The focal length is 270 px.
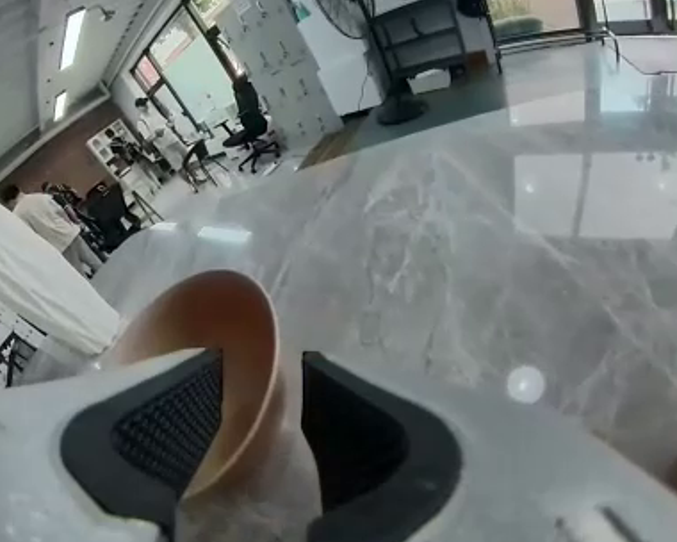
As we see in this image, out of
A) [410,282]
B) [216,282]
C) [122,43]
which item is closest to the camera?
[216,282]

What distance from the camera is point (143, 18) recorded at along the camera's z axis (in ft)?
7.433

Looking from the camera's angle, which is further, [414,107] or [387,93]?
[387,93]

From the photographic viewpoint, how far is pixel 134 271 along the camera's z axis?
307mm

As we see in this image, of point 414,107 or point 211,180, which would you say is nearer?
point 414,107

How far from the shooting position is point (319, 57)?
6.907 ft

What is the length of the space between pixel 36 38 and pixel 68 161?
3090 mm

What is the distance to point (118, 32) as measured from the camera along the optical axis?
2.293m

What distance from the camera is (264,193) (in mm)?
301

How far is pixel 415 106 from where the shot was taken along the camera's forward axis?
1960mm

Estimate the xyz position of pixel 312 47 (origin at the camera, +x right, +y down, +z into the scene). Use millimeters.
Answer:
(-125, -2078, 2033)

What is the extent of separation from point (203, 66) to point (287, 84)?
81.82 inches

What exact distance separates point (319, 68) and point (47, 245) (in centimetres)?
283.1

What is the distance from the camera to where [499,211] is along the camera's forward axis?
0.162 m

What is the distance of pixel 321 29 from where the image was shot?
1881 mm

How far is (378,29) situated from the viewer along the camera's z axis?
2.012m

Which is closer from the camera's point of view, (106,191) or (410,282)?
(410,282)

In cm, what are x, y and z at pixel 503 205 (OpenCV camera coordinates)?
(10.4, -3.6, 16.3)

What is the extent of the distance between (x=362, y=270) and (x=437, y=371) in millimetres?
76

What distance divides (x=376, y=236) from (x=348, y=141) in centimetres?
241.4

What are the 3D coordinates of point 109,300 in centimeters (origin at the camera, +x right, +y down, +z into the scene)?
(-30.0, 5.3, 28.3)

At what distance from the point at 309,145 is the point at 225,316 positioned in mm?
3305

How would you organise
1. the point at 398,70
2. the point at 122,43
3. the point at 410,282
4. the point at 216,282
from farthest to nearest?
the point at 122,43, the point at 398,70, the point at 410,282, the point at 216,282
